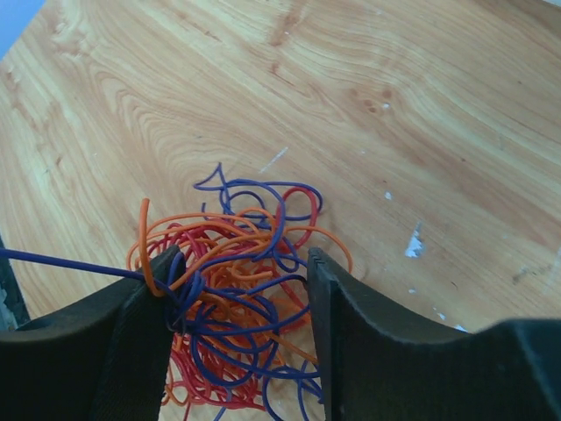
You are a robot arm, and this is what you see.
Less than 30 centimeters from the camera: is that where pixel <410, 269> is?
yes

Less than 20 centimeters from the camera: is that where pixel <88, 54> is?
no

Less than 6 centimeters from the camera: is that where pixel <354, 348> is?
no

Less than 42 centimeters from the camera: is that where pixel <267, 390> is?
yes

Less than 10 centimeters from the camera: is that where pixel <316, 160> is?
no

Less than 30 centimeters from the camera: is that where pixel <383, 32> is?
yes

